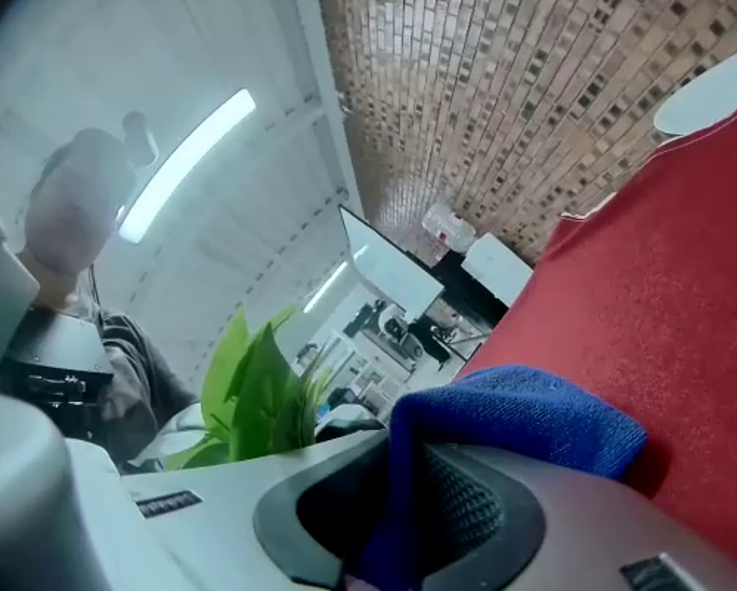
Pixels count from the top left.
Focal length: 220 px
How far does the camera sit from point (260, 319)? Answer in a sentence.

I'd estimate 4.53 m.

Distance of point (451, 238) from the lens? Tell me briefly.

Approximately 1.89 m.

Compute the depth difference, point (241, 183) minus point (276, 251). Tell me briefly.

About -1.45 m.

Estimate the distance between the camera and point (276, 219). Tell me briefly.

Roughly 3.22 m from the viewpoint.

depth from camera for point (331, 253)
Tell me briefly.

Roughly 5.04 m.

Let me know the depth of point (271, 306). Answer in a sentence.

Its depth is about 4.52 m.

